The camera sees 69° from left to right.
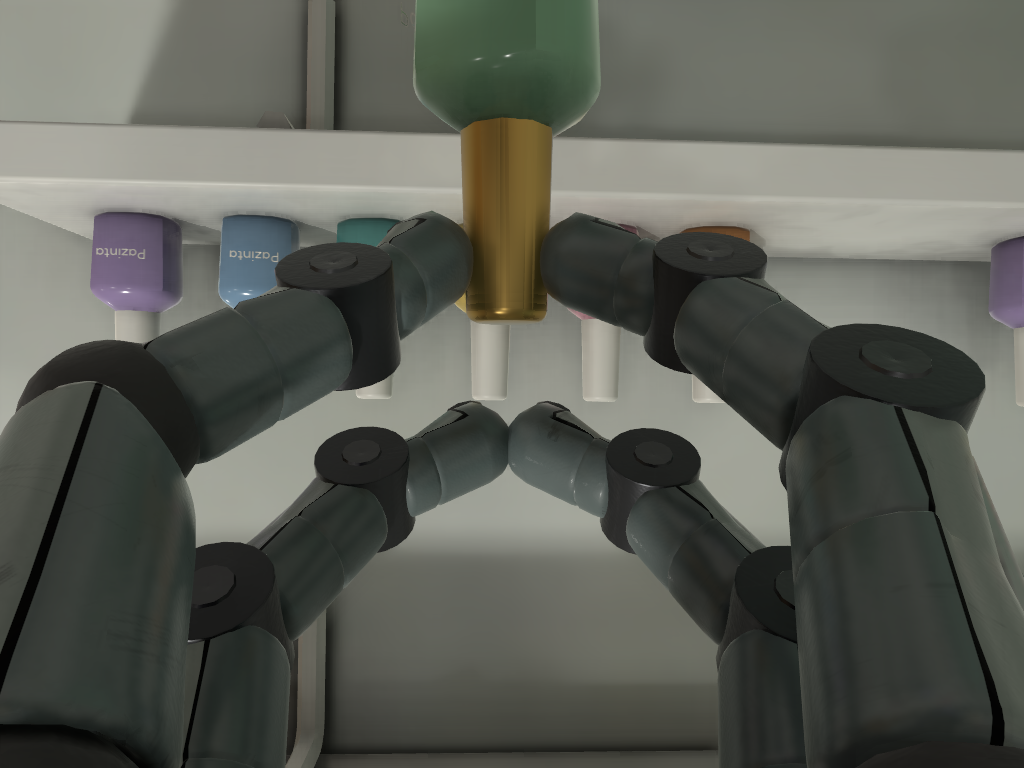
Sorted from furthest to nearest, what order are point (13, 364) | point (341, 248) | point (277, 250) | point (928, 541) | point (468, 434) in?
point (13, 364), point (277, 250), point (468, 434), point (341, 248), point (928, 541)

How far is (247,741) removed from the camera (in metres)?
0.084

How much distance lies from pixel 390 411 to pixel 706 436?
147 mm

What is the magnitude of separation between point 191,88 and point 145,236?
10.2 centimetres

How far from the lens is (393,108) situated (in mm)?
340

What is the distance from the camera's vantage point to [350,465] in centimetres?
12.4

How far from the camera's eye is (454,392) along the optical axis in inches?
13.38

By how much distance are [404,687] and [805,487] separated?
307 millimetres

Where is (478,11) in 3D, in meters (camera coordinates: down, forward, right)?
(-0.056, 0.111, -0.005)

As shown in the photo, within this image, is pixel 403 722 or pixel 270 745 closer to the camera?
pixel 270 745

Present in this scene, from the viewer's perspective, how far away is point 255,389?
8.8 cm

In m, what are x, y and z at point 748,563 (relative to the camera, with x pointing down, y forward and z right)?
(0.025, 0.104, 0.033)

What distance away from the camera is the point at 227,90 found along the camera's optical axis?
33.6cm

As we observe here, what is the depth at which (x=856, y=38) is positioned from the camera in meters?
0.350

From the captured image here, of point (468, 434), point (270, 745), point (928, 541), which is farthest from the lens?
point (468, 434)

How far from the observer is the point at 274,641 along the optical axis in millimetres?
98

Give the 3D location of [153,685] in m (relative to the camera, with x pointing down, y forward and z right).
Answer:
(0.021, 0.052, -0.025)

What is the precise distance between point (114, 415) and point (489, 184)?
0.226ft

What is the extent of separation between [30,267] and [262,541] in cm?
29.4

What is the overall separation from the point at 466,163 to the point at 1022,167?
0.224 m

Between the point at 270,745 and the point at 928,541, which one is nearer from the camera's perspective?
the point at 928,541

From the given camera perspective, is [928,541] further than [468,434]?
No

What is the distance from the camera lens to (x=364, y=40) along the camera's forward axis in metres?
0.339
